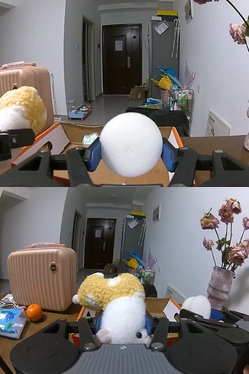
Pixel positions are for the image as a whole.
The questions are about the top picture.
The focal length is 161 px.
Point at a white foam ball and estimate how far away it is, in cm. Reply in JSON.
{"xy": [131, 144], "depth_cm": 11.9}
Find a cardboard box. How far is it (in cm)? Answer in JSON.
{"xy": [80, 132], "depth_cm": 43.5}
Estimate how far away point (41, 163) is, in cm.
7.1
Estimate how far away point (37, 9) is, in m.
2.243
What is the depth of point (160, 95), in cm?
283.0
